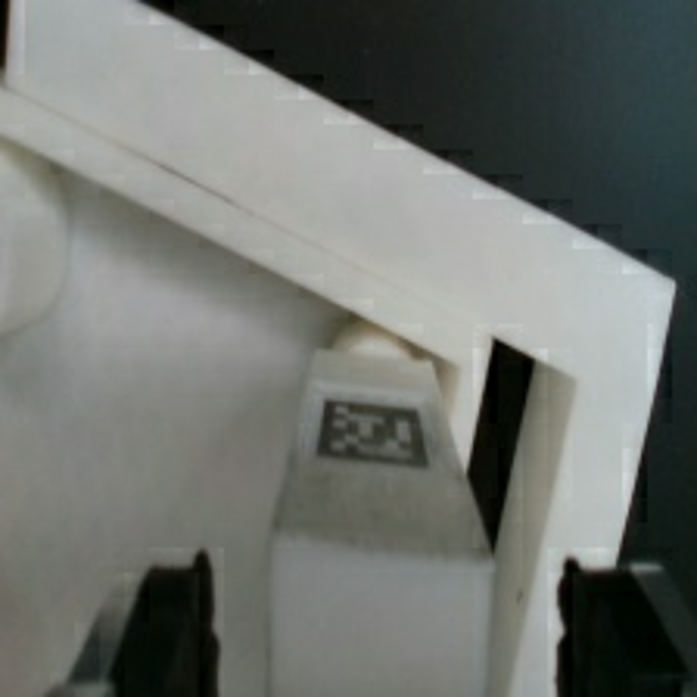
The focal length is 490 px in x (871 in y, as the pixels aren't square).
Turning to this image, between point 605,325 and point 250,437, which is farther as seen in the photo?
point 250,437

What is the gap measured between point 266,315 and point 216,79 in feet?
0.15

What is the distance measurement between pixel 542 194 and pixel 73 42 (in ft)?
0.42

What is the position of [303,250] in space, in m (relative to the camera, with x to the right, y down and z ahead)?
(-0.012, -0.013, 0.122)

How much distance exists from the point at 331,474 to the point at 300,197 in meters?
0.06

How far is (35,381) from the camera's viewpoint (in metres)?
0.16

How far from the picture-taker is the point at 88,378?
0.510 ft

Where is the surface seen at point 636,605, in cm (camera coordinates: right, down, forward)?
(4.3, 2.3, 7.5)

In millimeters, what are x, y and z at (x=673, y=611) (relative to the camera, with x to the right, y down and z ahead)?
(48, 23, 74)

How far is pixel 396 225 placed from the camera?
4.73 inches

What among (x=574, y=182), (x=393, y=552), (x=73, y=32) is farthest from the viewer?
(x=574, y=182)

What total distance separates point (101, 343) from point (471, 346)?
0.370 feet

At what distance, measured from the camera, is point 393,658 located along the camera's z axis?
68 millimetres

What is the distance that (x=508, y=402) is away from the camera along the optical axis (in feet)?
0.50

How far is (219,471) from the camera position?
0.514ft

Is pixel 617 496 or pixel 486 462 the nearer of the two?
pixel 617 496

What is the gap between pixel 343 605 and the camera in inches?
2.48

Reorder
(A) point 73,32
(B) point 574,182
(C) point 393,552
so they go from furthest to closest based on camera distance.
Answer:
(B) point 574,182, (A) point 73,32, (C) point 393,552

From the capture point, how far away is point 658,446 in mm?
155

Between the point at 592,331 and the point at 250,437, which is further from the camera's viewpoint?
the point at 250,437

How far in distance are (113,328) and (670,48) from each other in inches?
6.78

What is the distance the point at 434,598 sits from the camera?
0.220ft

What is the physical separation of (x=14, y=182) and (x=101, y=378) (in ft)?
0.13
